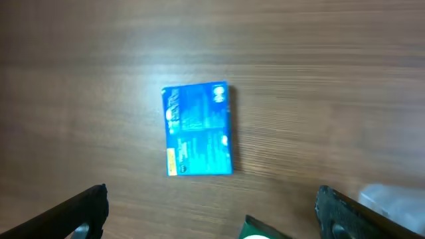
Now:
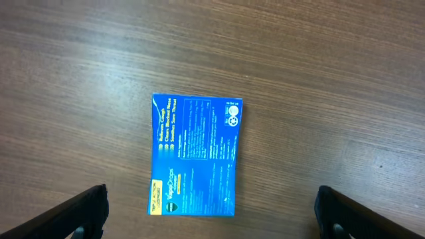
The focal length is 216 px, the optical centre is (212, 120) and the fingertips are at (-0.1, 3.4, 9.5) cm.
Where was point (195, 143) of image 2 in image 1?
[194, 118]
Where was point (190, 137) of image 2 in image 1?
[190, 114]
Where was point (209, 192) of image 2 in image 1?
[208, 154]
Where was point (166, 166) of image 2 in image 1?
[175, 137]
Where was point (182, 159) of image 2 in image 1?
[186, 131]
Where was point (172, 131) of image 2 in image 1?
[177, 111]
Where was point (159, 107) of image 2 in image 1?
[167, 96]
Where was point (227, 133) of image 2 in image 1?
[216, 107]
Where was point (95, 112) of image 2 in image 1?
[132, 109]
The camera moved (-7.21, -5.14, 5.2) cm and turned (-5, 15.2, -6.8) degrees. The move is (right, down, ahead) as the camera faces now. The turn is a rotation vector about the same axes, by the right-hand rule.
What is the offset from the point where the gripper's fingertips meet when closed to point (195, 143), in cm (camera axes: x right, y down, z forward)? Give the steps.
Match in image 1: (194, 118)
Lens distortion: small
With the camera's turn undone = (194, 118) rotated by (5, -15.2, 6.8) degrees = (135, 92)
Shift in x = 135 - 195 = -60 px
Pixels from centre = 135 - 212 = -77 px
Depth = (focal length * move right - pixels from centre * move ahead) / shift = (216 * (-7.21) - (-77) * 5.2) / (-60) = (-1557.36 - (-400.4)) / (-60) = -1156.96 / (-60) = 19.3 cm
Right of the camera = (x - centre x) * depth / focal length = (195 - 212) * 19.3 / 216 = -1.5 cm
Down from the camera = (y - centre y) * depth / focal length = (143 - 120) * 19.3 / 216 = 2.1 cm
From the fingertips = (right, down, depth) - fingertips = (-1.5, 2.1, 19.3) - (-0.1, 3.4, 9.5) = (-1.4, -1.3, 9.8) cm
If I closed now, would that point be between the fingertips? no
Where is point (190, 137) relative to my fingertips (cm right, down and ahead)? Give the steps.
Match in image 1: (190, 114)
Lens distortion: small
With the camera's turn undone = (190, 114) rotated by (5, -15.2, 6.8) degrees = (131, 88)
Shift in x = 131 - 190 = -59 px
Pixels from centre = 131 - 212 = -81 px
Depth = (focal length * move right - pixels from centre * move ahead) / shift = (216 * (-7.21) - (-81) * 5.2) / (-59) = (-1557.36 - (-421.2)) / (-59) = -1136.16 / (-59) = 19.3 cm
Right of the camera = (x - centre x) * depth / focal length = (190 - 212) * 19.3 / 216 = -2.0 cm
Down from the camera = (y - centre y) * depth / focal length = (137 - 120) * 19.3 / 216 = 1.5 cm
From the fingertips = (right, down, depth) - fingertips = (-2.0, 1.5, 19.3) - (-0.1, 3.4, 9.5) = (-1.9, -1.9, 9.8) cm
If I closed now, would that point be between the fingertips? no
